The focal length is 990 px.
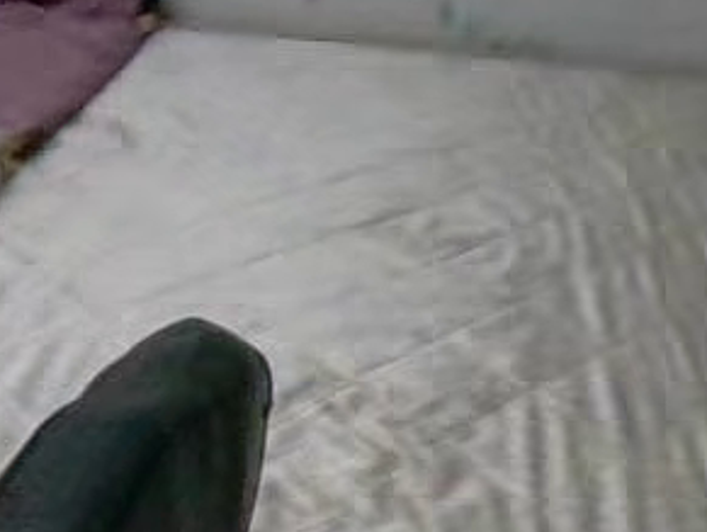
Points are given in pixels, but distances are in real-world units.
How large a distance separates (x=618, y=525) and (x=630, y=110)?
0.768 m

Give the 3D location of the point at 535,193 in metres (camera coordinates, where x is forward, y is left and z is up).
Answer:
(1.045, -0.194, 0.078)

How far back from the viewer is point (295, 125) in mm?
1174

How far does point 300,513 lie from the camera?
63.3 centimetres

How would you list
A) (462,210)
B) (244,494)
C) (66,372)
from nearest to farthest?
1. (244,494)
2. (66,372)
3. (462,210)

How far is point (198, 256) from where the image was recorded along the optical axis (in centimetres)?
91.1

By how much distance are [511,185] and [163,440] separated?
1.001m

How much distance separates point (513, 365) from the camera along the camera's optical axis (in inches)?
30.42

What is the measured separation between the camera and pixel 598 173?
1096 millimetres

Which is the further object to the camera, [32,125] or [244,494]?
[32,125]

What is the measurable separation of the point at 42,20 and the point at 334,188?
524 millimetres

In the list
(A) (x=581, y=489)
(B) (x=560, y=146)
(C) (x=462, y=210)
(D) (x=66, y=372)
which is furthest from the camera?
(B) (x=560, y=146)

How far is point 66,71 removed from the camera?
3.970 ft

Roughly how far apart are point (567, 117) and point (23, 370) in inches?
29.15

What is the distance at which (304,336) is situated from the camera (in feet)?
2.645

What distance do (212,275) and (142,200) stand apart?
16.0 cm

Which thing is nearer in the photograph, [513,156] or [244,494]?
[244,494]

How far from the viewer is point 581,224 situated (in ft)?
3.240

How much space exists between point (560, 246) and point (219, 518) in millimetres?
884

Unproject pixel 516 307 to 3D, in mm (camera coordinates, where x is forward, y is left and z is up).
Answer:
(848, -141, -36)

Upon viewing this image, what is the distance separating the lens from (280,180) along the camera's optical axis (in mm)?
1047

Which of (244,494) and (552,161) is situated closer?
(244,494)

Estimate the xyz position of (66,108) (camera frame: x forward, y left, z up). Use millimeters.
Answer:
(1158, 307, 170)
